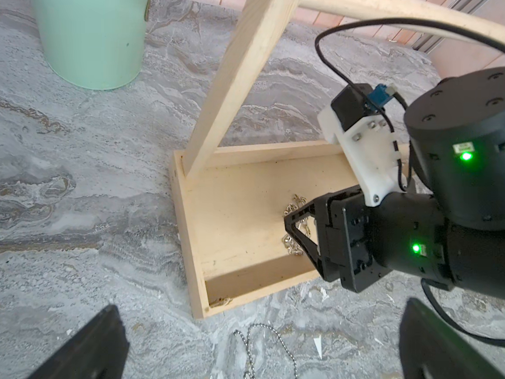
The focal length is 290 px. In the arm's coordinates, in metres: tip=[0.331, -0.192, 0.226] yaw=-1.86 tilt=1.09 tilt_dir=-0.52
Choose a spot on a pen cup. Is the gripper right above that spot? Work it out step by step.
Pen cup: at (86, 15)
Going straight down, the gripper lands at: (164, 337)
Error right in the picture ≈ -0.120 m
Error up in the picture ≈ 0.223 m
Picture right, in the arm's axes = (cos(yaw), sin(yaw)) = (cos(-1.86), sin(-1.86)) = (-0.285, -0.958)
Picture up, in the arm's axes = (-sin(yaw), cos(yaw)) = (0.958, -0.285)
Move = error right × picture right + error up × picture up = -0.120 × (-0.285, -0.958) + 0.223 × (0.958, -0.285) = (0.248, 0.051) m
Goal = tip + move = (0.331, -0.192) + (0.248, 0.051) = (0.579, -0.141) m
Length of the move = √(0.248² + 0.051²) = 0.253 m
Lined up (within 0.02 m)? 0.253 ≥ 0.02, so no
